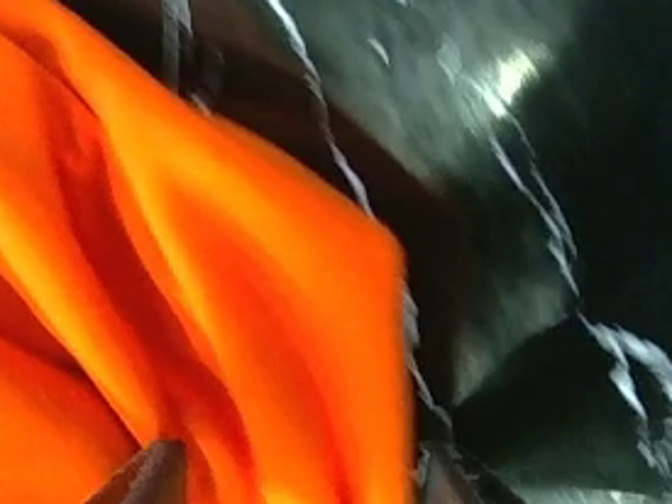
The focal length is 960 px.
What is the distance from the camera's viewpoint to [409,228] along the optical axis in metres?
0.136

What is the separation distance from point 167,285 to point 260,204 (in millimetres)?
19

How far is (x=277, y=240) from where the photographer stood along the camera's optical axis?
0.132 meters

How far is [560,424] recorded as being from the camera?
0.137m

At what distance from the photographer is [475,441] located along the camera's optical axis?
0.145 meters

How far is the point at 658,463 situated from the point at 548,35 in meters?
0.060

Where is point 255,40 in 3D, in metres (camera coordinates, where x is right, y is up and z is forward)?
(-0.011, 0.029, 0.136)

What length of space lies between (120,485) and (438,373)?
0.163ft

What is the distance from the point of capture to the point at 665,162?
116 millimetres

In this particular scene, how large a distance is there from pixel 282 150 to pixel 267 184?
12 mm

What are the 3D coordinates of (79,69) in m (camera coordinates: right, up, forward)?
(-0.036, 0.025, 0.135)

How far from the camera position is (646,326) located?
0.411 ft

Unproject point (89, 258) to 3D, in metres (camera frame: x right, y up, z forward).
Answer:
(-0.036, -0.001, 0.139)

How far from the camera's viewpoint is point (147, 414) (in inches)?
5.48

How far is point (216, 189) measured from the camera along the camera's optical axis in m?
0.131

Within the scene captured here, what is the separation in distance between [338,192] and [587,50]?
4.0 centimetres

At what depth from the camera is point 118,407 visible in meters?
0.138
